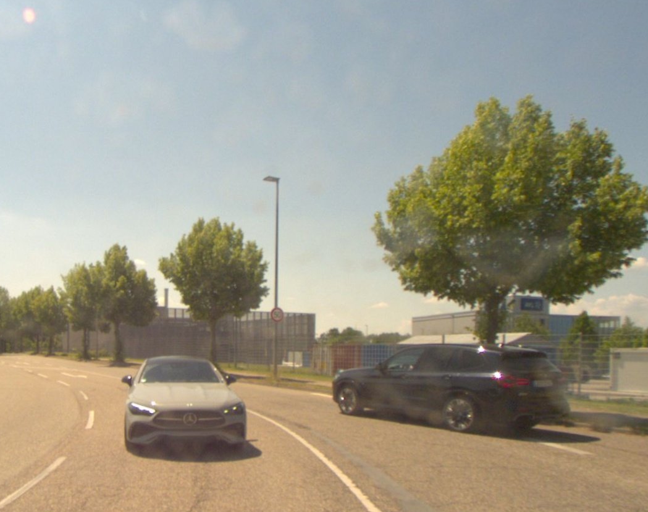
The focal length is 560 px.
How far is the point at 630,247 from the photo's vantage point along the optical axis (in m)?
14.4

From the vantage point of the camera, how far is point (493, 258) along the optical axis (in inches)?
604

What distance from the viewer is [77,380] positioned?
943 inches

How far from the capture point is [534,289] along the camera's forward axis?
14903mm

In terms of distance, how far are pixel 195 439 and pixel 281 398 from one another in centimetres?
1050

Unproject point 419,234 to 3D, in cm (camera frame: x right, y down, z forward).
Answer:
(219, -45, 1676)

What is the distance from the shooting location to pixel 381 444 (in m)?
10.2

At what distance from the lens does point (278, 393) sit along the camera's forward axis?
1971 cm

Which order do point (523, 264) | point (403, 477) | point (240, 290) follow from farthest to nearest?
point (240, 290)
point (523, 264)
point (403, 477)

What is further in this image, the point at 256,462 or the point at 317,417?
the point at 317,417

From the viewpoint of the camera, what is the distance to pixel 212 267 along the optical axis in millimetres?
26464

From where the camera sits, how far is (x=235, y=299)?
26675 mm

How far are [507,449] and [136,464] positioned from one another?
630cm

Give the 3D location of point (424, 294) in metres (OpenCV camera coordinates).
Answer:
(2.57, 1.21, 18.10)

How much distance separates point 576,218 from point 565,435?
17.2 ft

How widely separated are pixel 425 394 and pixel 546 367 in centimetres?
212

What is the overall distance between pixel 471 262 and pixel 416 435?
6136 millimetres

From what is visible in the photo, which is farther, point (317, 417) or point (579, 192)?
point (579, 192)

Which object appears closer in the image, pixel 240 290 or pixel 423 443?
pixel 423 443

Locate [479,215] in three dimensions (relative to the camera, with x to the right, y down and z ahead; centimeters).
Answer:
(303, -73, 1437)

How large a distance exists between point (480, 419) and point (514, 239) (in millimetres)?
4982

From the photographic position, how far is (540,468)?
29.4 feet

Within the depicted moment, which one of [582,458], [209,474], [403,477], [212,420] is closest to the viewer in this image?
[209,474]
